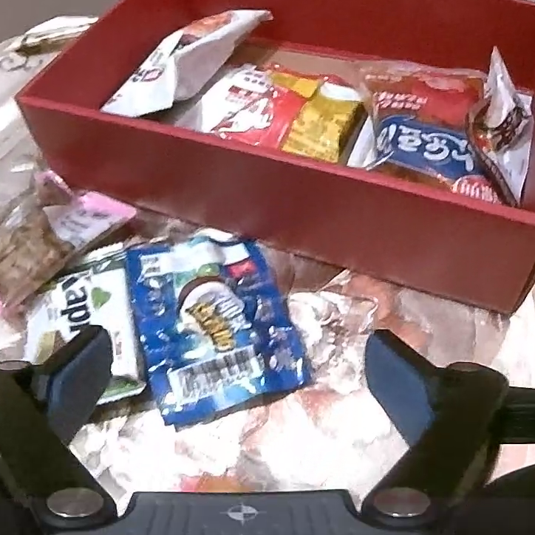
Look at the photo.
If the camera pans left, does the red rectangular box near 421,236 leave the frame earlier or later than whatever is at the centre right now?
earlier
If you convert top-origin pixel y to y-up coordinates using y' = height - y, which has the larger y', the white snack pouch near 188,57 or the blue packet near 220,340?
the white snack pouch
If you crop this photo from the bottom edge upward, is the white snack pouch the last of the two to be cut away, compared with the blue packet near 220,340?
yes
